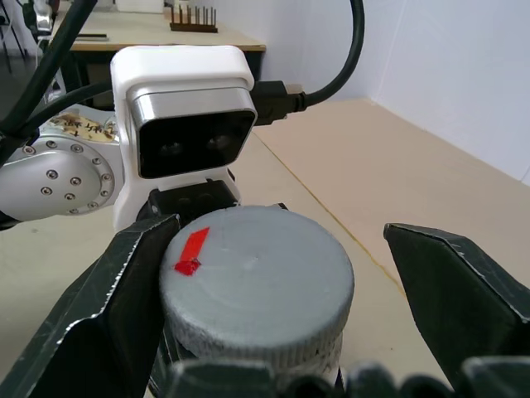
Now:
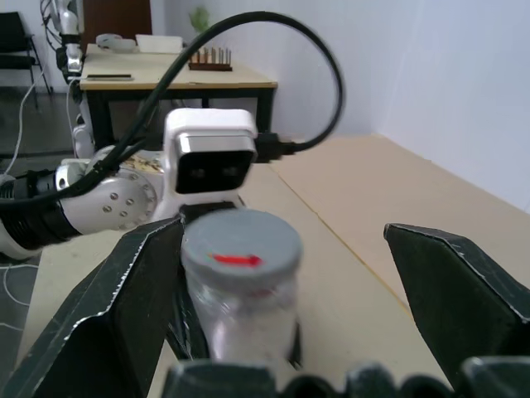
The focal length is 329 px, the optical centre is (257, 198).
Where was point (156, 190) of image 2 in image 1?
[112, 165]
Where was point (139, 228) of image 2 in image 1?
on the gripper
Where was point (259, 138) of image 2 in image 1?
moved
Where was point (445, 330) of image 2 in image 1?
on the gripper
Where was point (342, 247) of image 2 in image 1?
[334, 224]
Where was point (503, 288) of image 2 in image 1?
on the gripper
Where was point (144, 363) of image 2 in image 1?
on the gripper
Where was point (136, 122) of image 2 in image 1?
moved
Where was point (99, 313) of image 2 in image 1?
on the gripper
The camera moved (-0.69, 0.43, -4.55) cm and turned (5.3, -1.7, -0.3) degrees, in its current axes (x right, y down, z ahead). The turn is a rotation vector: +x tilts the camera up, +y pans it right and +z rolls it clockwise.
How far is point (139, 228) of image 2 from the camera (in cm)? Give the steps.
Match in image 1: it moves with the camera, so can't triangulate
Depth: about 8.4 cm
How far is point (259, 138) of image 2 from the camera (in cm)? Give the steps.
Match in image 1: it moved, so can't triangulate
Depth: about 20.0 cm
